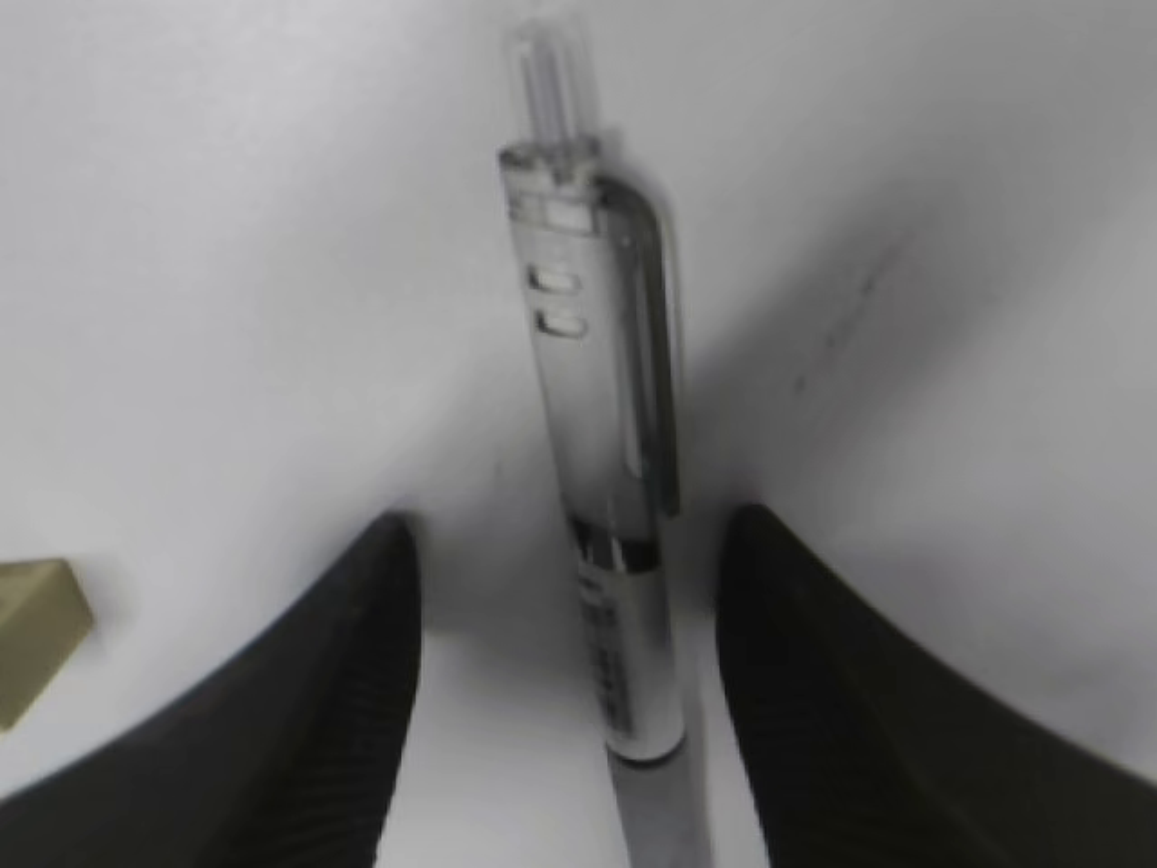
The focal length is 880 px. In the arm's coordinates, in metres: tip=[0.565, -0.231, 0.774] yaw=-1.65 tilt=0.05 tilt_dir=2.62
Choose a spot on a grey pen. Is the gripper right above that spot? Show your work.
Grey pen: pixel (588, 235)
Where the gripper would land: (573, 587)
Gap right in the picture ≈ 0.002 m
Gap up in the picture ≈ 0.050 m
Picture right, in the arm's axes = (cos(yaw), sin(yaw)) = (cos(-1.65), sin(-1.65)) = (-0.079, -0.997)
Picture up, in the arm's axes = (-sin(yaw), cos(yaw)) = (0.997, -0.079)
Move = gap right × picture right + gap up × picture up = 0.002 × (-0.079, -0.997) + 0.050 × (0.997, -0.079) = (0.050, -0.006) m
Target = tip + move = (0.565, -0.231) + (0.050, -0.006) = (0.615, -0.237) m
Length of the move = √(0.050² + (-0.006)²) = 0.050 m
Lined up (within 0.02 m)? 0.050 ≥ 0.02, so no
